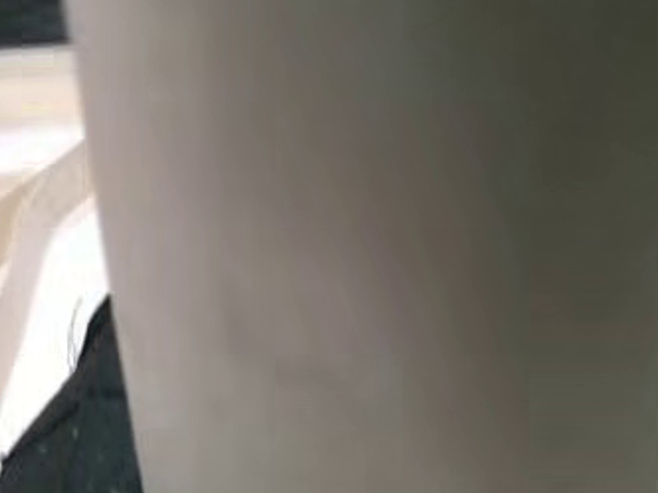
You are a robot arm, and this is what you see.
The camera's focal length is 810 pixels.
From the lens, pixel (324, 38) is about fifty-three millimetres away.
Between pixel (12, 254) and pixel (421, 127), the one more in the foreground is pixel (421, 127).
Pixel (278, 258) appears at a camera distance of sixty-one millimetres.
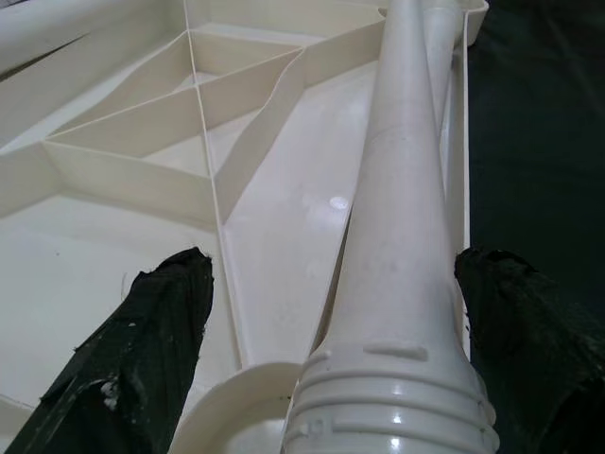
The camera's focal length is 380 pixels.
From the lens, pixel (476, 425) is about seventy-three millimetres away.
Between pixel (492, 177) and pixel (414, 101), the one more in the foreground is pixel (414, 101).
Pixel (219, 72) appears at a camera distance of three hundred eleven millimetres.
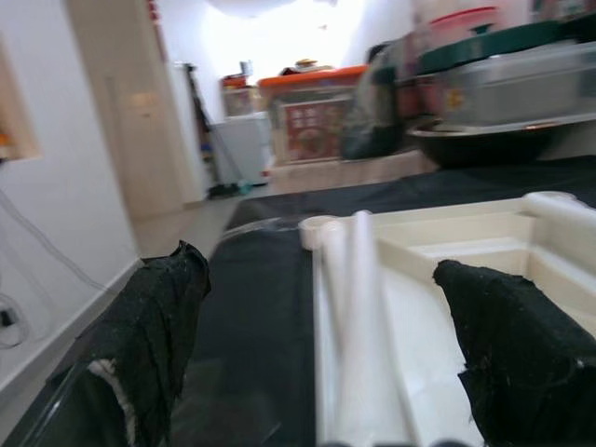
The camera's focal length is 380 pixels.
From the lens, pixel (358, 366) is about two hundred eighteen millimetres away.
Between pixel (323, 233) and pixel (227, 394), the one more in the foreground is pixel (227, 394).
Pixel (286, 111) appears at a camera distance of one thousand two hundred fourteen millimetres.
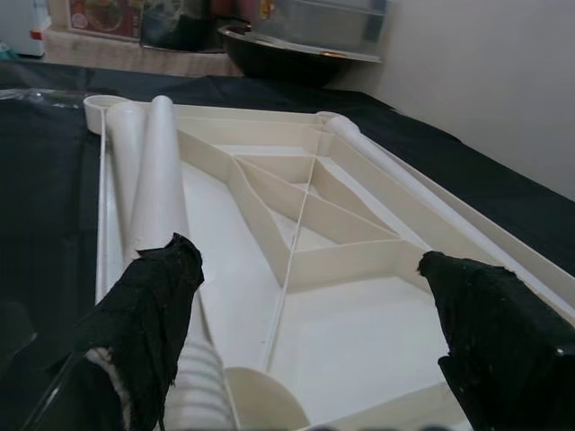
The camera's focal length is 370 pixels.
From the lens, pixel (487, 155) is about seven hundred thirteen millimetres away.
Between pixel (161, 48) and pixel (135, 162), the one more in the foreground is pixel (135, 162).
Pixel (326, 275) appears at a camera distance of two hundred sixty-five millimetres.
